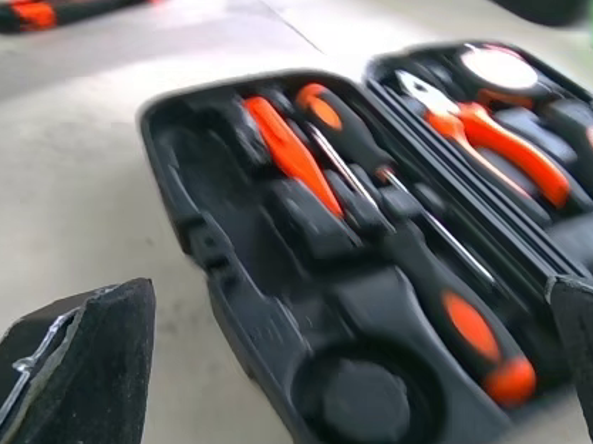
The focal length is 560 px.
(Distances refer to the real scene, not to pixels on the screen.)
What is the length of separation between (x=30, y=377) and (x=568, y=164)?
0.992ft

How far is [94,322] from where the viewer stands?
0.074m

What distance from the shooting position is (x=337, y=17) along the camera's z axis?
460 mm

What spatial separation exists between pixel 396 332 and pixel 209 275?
0.261 feet

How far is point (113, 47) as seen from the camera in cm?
40.0

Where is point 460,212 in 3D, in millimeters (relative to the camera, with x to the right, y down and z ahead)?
(80, -4, 276)

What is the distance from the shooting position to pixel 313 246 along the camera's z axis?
25.5 centimetres

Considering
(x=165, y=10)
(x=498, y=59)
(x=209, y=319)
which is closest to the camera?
(x=209, y=319)

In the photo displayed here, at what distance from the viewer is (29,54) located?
1.263ft

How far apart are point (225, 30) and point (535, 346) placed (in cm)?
32.0

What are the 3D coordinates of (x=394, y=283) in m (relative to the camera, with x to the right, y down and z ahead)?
(0.042, 0.027, 0.241)

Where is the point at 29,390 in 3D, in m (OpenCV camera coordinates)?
(-0.030, 0.019, 0.061)

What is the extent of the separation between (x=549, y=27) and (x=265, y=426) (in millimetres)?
429

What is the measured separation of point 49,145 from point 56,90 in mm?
59

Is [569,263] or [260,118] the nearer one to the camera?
[569,263]

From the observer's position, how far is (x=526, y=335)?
23.6 cm

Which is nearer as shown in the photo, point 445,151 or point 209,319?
point 209,319

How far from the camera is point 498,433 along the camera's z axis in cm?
19.5

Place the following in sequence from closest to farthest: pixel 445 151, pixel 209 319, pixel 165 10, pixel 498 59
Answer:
pixel 209 319
pixel 445 151
pixel 498 59
pixel 165 10

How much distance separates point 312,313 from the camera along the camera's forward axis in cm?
23.4

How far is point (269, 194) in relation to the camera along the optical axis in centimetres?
28.1

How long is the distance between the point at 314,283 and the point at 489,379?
8.2 centimetres
